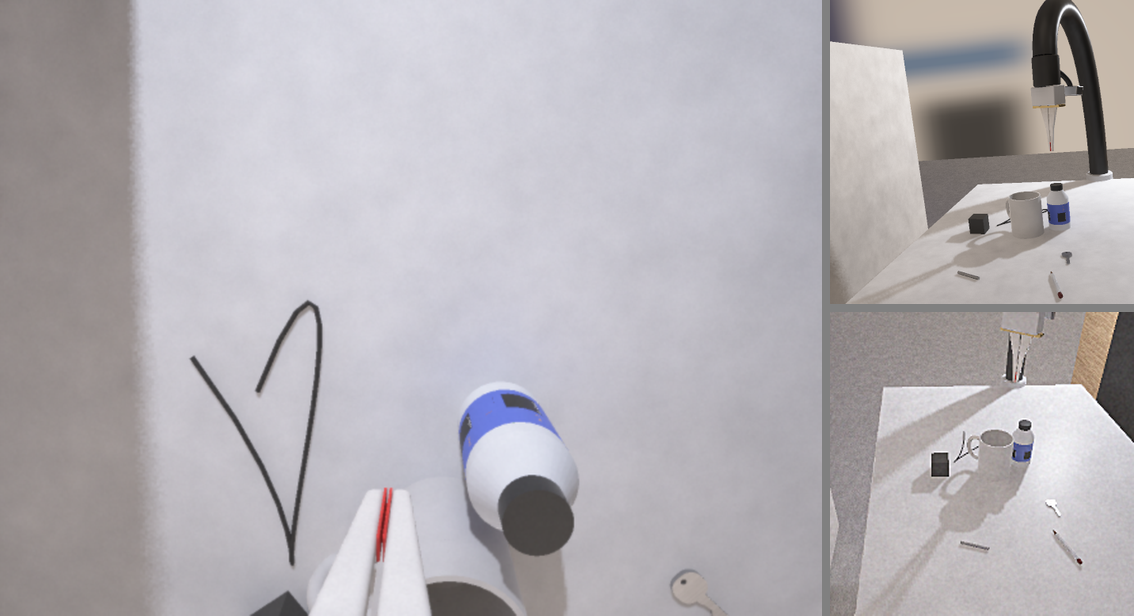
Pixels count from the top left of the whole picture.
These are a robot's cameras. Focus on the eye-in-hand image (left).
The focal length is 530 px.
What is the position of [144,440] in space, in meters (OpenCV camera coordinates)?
(-0.169, 0.084, 0.335)

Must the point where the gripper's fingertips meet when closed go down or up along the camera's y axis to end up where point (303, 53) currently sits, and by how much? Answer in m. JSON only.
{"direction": "up", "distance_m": 0.194}

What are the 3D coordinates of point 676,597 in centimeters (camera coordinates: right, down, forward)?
(17.3, 18.9, 34.5)

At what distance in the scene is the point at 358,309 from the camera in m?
0.318

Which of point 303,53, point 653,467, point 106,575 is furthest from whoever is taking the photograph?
point 106,575

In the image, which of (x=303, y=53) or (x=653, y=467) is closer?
(x=303, y=53)

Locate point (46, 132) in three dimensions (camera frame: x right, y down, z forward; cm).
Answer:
(-21.1, -10.2, 30.5)

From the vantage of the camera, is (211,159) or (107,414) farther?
(107,414)

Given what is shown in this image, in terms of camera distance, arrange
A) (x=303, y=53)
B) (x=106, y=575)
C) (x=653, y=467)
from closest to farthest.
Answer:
(x=303, y=53)
(x=653, y=467)
(x=106, y=575)

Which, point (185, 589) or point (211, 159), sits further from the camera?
point (185, 589)

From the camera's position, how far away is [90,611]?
1.170ft

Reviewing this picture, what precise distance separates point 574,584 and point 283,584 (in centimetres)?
19.2

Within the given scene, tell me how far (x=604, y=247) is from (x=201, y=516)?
0.303 meters

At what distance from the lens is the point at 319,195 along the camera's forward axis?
30.7 centimetres

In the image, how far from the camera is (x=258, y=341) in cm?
32.3

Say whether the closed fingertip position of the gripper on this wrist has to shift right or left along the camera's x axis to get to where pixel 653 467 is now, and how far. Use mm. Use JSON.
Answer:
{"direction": "right", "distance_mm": 157}

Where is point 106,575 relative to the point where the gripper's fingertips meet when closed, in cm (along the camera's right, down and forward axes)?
(-19.6, 12.6, 20.8)

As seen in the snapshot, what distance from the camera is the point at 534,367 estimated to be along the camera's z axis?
321 millimetres

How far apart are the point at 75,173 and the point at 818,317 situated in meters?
0.444

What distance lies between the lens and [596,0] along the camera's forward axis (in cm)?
28.6

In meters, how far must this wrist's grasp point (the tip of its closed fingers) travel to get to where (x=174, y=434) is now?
0.239

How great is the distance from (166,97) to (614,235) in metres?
0.269

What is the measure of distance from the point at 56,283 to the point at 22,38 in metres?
0.139

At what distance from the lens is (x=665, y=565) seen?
341mm

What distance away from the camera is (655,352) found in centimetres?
31.8

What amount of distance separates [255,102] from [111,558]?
30.7 cm

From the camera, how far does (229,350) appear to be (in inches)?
12.75
